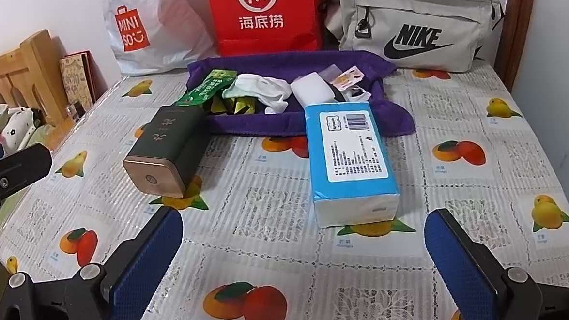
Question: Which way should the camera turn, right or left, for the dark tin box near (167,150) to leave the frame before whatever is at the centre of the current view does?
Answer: Right.

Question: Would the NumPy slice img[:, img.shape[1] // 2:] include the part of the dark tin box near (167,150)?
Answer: No.

